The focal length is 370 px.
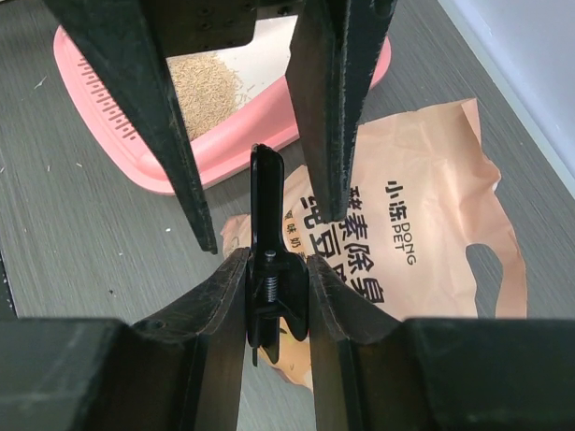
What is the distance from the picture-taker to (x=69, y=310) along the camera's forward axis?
0.417 metres

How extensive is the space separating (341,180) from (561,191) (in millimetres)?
513

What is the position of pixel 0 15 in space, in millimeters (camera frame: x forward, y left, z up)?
(524, 416, 290)

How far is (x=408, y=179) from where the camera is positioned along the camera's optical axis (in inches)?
11.45

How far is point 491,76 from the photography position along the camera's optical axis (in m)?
0.549

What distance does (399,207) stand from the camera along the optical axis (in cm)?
28.9

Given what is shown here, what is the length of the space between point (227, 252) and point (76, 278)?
19.0 cm

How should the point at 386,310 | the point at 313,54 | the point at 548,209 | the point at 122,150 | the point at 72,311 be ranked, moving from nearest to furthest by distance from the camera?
the point at 313,54, the point at 386,310, the point at 122,150, the point at 72,311, the point at 548,209

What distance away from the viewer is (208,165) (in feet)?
1.250

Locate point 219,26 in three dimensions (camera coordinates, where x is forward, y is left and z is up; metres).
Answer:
(0.136, 0.025, 0.071)

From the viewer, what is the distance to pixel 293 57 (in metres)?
0.143

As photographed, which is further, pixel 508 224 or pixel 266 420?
pixel 266 420

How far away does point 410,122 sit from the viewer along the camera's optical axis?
0.962 ft

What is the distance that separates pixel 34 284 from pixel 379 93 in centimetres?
51.0

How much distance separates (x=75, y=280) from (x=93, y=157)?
15.8cm

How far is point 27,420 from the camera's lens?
0.029 meters

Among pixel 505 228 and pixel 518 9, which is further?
pixel 518 9

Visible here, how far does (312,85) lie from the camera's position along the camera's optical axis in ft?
0.416

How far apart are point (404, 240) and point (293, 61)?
181mm

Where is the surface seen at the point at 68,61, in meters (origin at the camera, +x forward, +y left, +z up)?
(0.407, 0.247, 0.174)

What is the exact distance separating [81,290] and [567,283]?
23.62 inches

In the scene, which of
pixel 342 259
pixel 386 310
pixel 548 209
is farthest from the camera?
pixel 548 209

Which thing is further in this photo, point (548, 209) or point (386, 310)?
point (548, 209)
